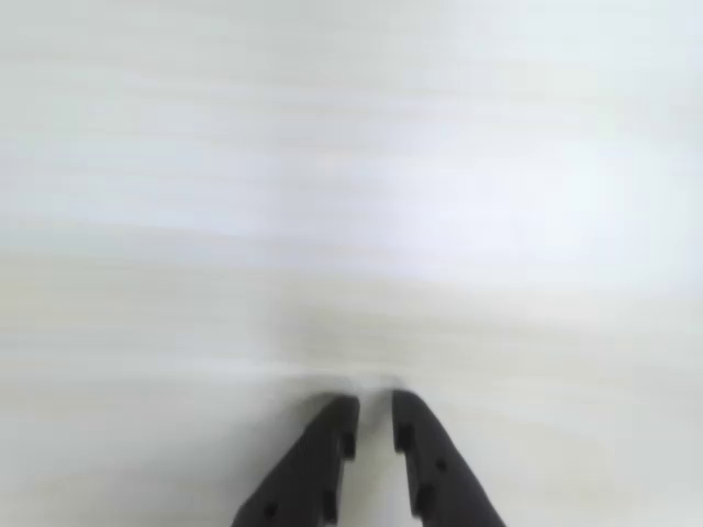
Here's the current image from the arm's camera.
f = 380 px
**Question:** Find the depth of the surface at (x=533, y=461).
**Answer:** Approx. 0.121 metres

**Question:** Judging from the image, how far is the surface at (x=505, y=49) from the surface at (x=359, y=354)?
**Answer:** Approx. 0.106 metres

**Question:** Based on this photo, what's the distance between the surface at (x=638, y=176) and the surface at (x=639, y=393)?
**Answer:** Approx. 0.069 metres

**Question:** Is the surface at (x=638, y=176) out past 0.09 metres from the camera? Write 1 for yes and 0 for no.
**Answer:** 1

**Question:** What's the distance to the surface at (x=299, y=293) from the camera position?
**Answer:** Approx. 0.118 metres

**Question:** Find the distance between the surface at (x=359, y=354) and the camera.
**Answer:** Approx. 0.119 metres

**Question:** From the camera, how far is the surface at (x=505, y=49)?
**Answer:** Approx. 0.120 metres

